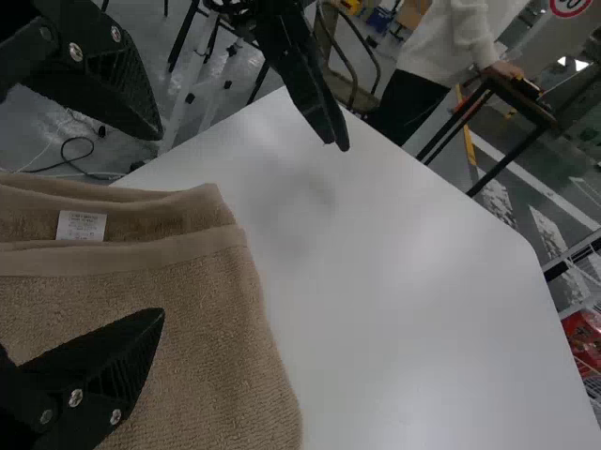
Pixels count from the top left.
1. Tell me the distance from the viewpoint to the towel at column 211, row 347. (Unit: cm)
Approx. 26.1 centimetres
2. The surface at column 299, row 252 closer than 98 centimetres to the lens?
Yes
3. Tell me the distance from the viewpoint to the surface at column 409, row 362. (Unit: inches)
Approx. 14.4 inches
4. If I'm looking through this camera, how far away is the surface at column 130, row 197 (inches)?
Approx. 11.6 inches
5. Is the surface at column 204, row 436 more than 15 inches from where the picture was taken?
No
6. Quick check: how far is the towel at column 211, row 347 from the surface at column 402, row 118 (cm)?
Approx. 192.9 centimetres
